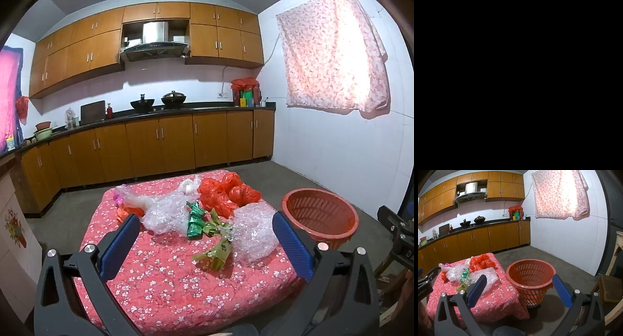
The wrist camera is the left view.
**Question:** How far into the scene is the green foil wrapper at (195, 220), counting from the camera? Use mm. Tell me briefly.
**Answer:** Maybe 355 millimetres.

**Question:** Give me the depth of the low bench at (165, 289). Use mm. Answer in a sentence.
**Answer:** It's roughly 210 millimetres from the lens.

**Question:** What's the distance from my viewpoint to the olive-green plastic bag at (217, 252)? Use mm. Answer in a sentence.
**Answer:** I'd say 235 millimetres.

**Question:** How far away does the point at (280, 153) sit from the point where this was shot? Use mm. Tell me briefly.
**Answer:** Estimated at 2050 millimetres.

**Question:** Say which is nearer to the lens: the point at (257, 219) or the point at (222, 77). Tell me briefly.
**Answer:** The point at (257, 219).

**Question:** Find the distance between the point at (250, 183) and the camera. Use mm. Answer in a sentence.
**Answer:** The depth is 1641 millimetres.

